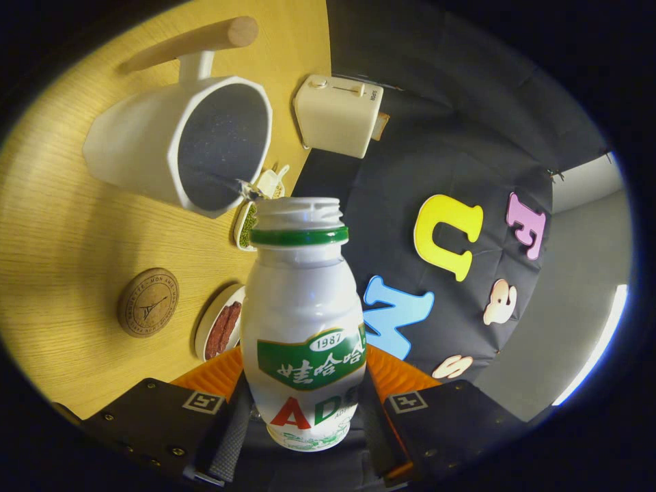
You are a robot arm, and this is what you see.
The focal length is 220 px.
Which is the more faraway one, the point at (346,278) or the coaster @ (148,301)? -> The coaster @ (148,301).
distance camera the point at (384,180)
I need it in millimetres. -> 791 mm.
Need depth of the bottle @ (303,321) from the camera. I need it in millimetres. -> 77 mm.
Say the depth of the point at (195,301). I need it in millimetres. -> 296 mm.
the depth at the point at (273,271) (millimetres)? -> 82 mm.
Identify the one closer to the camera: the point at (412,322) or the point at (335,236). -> The point at (335,236).
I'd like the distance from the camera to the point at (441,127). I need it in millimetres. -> 802 mm.
